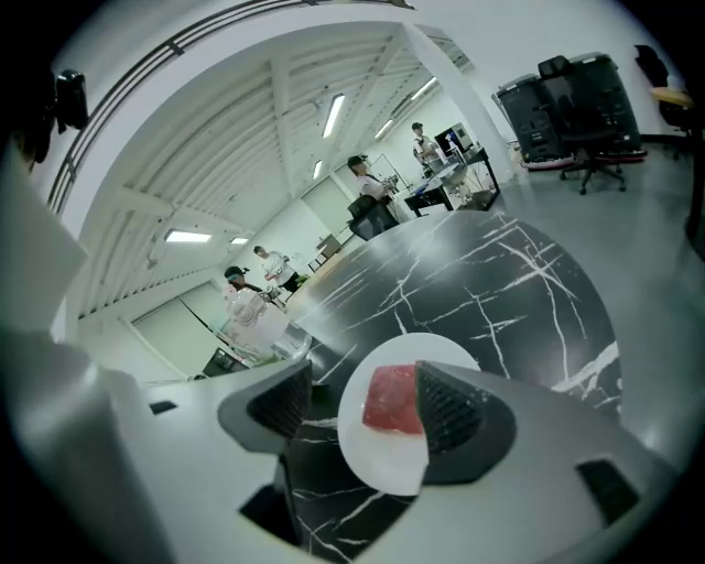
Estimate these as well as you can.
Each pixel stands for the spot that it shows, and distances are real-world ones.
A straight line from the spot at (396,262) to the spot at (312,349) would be 0.260 m long.
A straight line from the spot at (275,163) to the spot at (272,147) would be 0.601 m long.
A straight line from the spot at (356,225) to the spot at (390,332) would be 1.696 m long.
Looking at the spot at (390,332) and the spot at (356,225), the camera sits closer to the spot at (390,332).
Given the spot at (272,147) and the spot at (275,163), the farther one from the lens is the spot at (275,163).
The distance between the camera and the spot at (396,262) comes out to 0.362 m.
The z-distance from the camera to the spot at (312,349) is 0.327 m.
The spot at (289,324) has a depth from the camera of 0.325 m.
